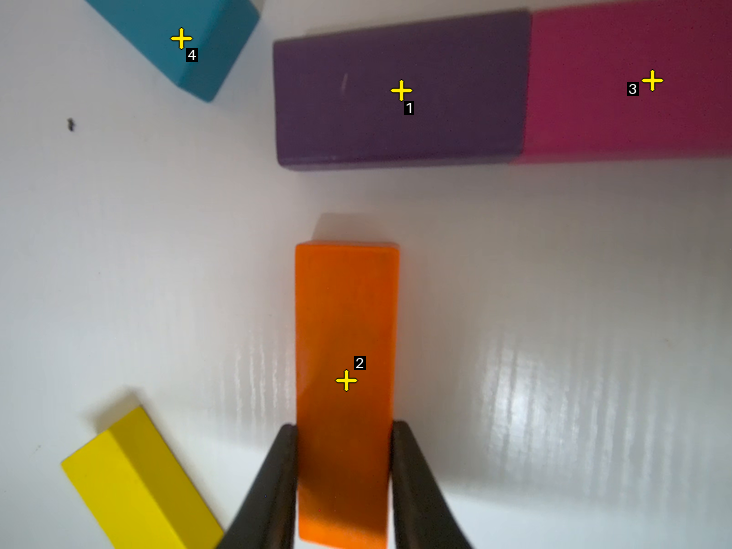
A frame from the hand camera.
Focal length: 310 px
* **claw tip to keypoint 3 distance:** 12 centimeters
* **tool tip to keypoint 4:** 12 centimeters
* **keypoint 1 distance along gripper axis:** 2 centimeters
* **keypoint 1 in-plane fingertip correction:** right by 2 centimeters, then up by 9 centimeters
